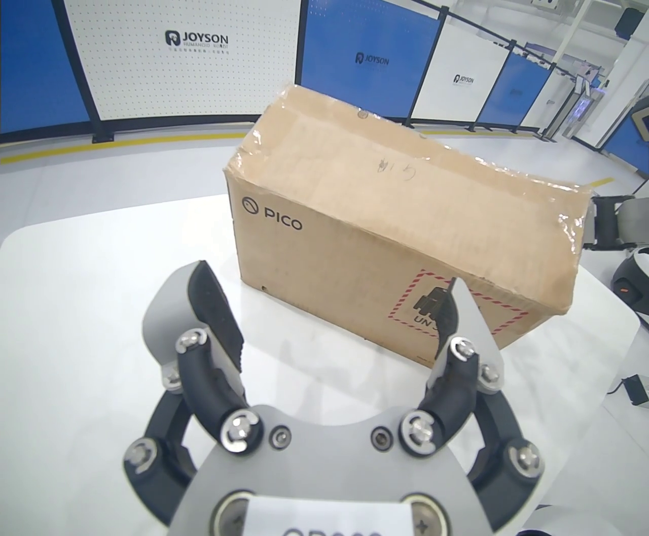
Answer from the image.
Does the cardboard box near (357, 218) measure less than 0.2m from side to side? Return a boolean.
False
